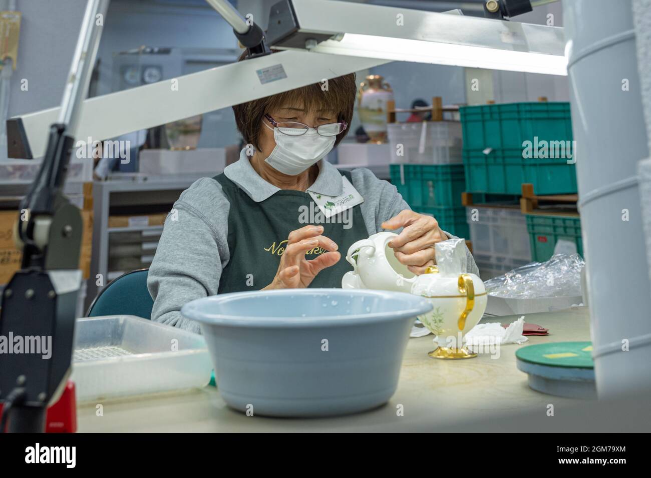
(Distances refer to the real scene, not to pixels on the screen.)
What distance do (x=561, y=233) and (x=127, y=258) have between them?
2348 mm

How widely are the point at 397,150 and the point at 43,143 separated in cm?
345

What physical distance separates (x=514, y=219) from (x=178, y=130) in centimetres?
198

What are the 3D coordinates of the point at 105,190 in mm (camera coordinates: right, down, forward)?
(-1193, -264, 3725)

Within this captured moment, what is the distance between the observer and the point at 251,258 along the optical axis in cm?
164

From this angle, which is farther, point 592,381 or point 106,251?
point 106,251

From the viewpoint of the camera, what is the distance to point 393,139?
4305 millimetres

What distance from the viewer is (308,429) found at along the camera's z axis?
2.36ft

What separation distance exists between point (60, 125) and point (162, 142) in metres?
4.02

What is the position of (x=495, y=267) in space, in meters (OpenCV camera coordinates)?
(0.95, 0.16, 3.82)

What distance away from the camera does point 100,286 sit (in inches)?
137

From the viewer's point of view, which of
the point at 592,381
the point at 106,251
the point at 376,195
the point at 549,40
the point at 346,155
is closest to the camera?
the point at 592,381

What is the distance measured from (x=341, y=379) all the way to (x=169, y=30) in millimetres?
8001

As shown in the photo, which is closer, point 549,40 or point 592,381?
point 592,381

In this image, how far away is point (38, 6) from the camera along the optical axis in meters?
4.11

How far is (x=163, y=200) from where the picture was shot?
4.04 m

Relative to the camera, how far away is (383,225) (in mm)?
1180

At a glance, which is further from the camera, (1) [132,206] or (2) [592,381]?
(1) [132,206]

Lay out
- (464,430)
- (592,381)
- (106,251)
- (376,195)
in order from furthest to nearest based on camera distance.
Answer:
(106,251)
(376,195)
(592,381)
(464,430)

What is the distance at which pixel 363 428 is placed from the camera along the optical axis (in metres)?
0.72

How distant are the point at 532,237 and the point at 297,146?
2.05 m

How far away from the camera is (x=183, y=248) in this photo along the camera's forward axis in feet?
4.78
